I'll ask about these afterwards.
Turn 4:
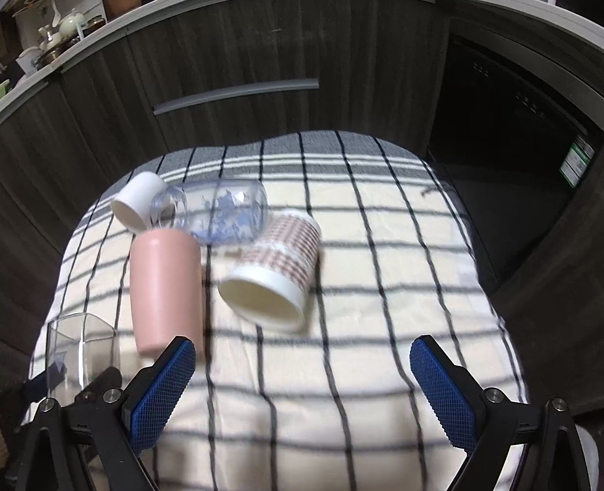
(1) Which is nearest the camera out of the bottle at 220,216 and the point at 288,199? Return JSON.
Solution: {"estimate": "bottle at 220,216"}
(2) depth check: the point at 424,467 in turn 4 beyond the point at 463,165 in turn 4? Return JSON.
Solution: {"estimate": false}
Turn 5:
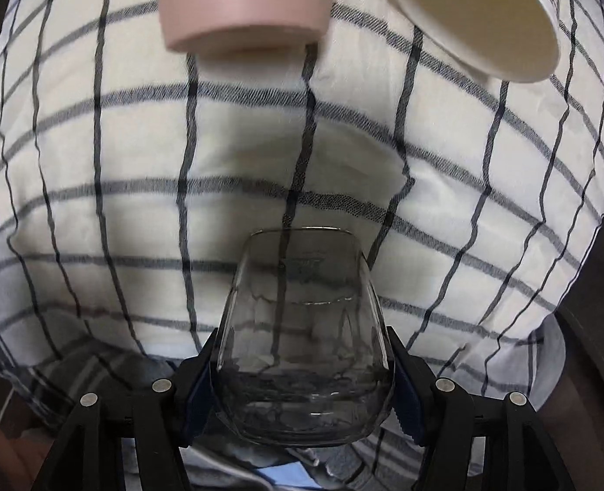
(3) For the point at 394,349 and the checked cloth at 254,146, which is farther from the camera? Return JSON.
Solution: {"estimate": "checked cloth at 254,146"}
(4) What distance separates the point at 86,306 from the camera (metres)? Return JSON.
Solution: {"estimate_m": 0.174}
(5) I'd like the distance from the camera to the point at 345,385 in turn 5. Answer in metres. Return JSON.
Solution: {"estimate_m": 0.080}
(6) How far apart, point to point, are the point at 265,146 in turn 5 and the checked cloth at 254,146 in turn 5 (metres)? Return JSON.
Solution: {"estimate_m": 0.005}
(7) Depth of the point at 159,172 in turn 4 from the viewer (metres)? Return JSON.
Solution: {"estimate_m": 0.408}
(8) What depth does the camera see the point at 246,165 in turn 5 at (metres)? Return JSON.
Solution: {"estimate_m": 0.127}
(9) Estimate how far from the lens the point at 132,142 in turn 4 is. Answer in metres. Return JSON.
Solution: {"estimate_m": 0.889}
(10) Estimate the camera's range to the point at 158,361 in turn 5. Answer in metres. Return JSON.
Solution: {"estimate_m": 0.210}
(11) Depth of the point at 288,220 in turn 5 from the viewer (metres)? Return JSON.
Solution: {"estimate_m": 0.142}
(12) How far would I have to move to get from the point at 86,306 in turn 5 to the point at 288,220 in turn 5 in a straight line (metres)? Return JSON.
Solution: {"estimate_m": 0.193}
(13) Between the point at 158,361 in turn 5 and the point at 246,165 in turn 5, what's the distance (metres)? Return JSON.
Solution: {"estimate_m": 0.200}
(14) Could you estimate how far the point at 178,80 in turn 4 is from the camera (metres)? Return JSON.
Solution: {"estimate_m": 0.723}
